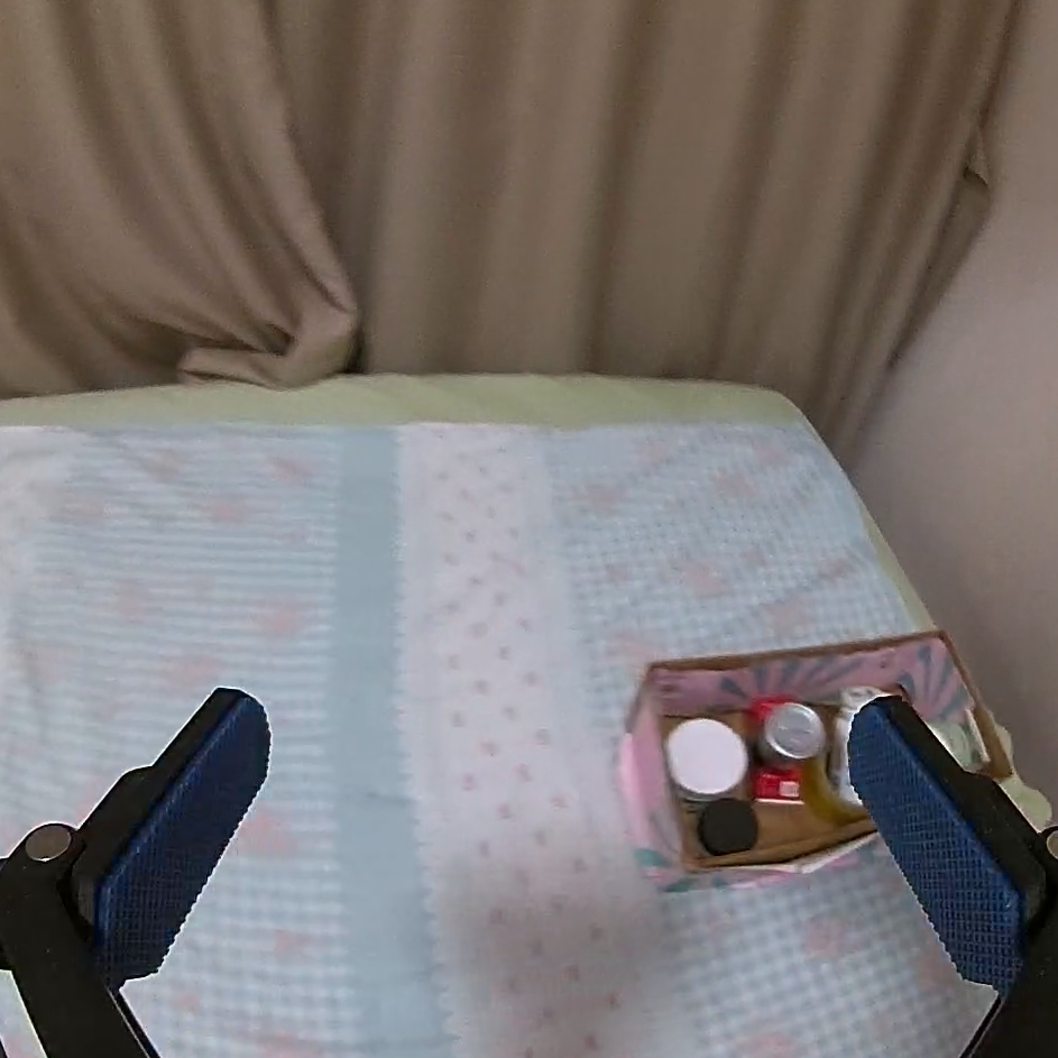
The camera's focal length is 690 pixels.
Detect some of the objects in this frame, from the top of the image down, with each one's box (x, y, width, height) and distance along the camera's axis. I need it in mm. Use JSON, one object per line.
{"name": "pink cardboard box", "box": [618, 631, 393, 260], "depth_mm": 607}
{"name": "white round lid", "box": [665, 717, 84, 81], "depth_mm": 524}
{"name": "red can", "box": [752, 767, 50, 37], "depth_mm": 527}
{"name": "black round lid", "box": [698, 799, 60, 58], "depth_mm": 491}

